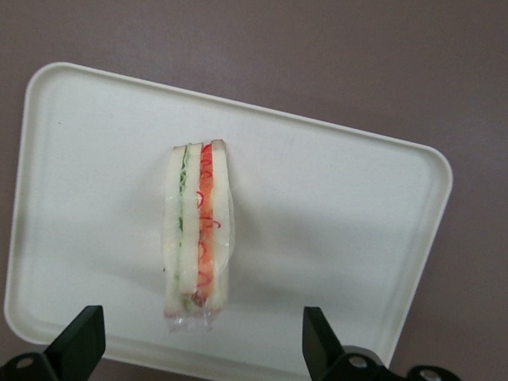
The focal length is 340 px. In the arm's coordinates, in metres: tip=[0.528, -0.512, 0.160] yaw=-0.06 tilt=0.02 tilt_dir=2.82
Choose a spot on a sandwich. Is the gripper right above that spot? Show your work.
Sandwich: pixel (198, 235)
Spot straight below the gripper: (215, 257)
Error right in the image ≈ -0.013 m
Error up in the image ≈ 0.015 m
Image right, in the arm's axes = (cos(yaw), sin(yaw)) = (cos(-0.06), sin(-0.06)) = (0.998, -0.060)
Image up, in the arm's axes = (-sin(yaw), cos(yaw)) = (0.060, 0.998)
Move = error right × image right + error up × image up = -0.013 × (0.998, -0.060) + 0.015 × (0.060, 0.998) = (-0.012, 0.016) m
Goal = tip + move = (0.528, -0.512) + (-0.012, 0.016) = (0.516, -0.496) m
Distance to move = √((-0.012)² + 0.016²) = 0.02000 m
Lined up (within 0.02 m)? 0.02000 ≥ 0.02, so no
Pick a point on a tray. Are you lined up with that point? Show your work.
Tray: pixel (324, 224)
Spot straight below the gripper: (215, 257)
Error right in the image ≈ 0.097 m
Error up in the image ≈ 0.007 m
Image right, in the arm's axes = (cos(yaw), sin(yaw)) = (cos(-0.06), sin(-0.06)) = (0.998, -0.060)
Image up, in the arm's axes = (-sin(yaw), cos(yaw)) = (0.060, 0.998)
Move = error right × image right + error up × image up = 0.097 × (0.998, -0.060) + 0.007 × (0.060, 0.998) = (0.097, 0.001) m
Goal = tip + move = (0.528, -0.512) + (0.097, 0.001) = (0.625, -0.511) m
Distance to move = √(0.097² + 0.001²) = 0.097 m
Lined up (within 0.02 m)? 0.097 ≥ 0.02, so no
